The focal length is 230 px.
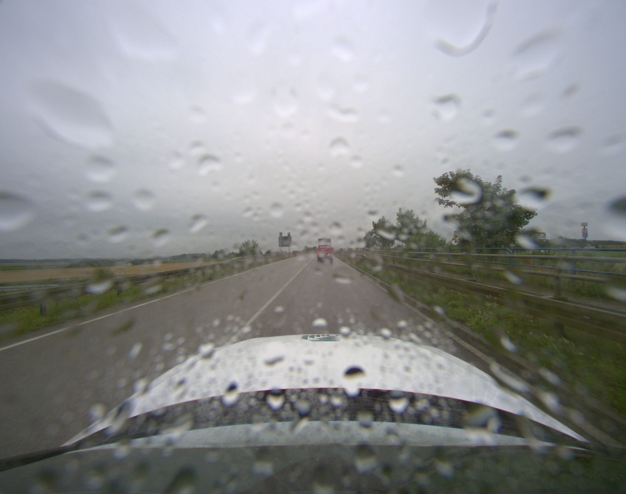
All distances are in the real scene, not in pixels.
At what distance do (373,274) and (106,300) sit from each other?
10.3 meters

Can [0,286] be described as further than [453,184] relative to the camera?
Yes

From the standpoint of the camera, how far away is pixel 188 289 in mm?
8879

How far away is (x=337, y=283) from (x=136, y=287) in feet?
24.7

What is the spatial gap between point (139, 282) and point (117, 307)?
167 centimetres

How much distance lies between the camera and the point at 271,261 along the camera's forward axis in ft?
85.4

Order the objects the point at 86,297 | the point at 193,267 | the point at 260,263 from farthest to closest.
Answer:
the point at 260,263 → the point at 193,267 → the point at 86,297

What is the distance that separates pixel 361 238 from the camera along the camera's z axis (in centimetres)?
6096

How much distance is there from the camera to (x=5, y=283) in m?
75.1

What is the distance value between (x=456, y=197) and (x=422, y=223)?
13.6m

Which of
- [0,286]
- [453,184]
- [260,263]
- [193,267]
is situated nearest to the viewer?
[193,267]

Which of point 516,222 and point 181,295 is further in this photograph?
point 516,222

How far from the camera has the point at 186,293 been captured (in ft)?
26.1

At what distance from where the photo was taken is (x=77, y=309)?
18.2 ft

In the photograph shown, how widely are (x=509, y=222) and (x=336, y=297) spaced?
1211 cm

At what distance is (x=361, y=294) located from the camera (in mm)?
7538

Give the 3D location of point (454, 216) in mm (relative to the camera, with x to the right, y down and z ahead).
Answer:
(9660, -2022, 16503)

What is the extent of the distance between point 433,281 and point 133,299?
8870 millimetres

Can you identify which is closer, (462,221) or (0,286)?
(462,221)

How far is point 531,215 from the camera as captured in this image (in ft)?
41.9

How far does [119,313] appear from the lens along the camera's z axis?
224 inches

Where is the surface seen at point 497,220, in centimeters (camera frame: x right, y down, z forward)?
(990, -137, 1284)

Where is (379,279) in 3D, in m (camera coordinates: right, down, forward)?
(2.76, 1.49, 10.41)
